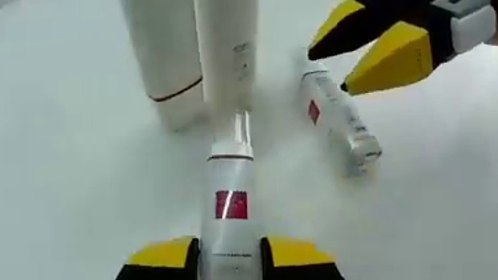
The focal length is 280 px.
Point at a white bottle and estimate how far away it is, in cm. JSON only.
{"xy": [230, 241], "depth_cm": 10.9}
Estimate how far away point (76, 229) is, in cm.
14.4
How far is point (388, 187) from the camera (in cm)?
15.5
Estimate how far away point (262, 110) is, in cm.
21.9
